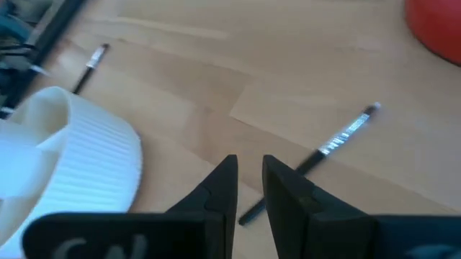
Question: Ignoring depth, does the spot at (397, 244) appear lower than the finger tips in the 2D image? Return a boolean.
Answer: true

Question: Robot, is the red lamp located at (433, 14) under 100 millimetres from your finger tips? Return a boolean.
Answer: false

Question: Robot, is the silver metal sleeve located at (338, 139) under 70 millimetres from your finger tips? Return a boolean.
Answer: false

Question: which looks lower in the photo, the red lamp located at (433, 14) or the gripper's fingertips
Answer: the gripper's fingertips

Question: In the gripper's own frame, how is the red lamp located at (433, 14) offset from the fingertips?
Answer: right 134 millimetres, then up 74 millimetres, then forward 86 millimetres

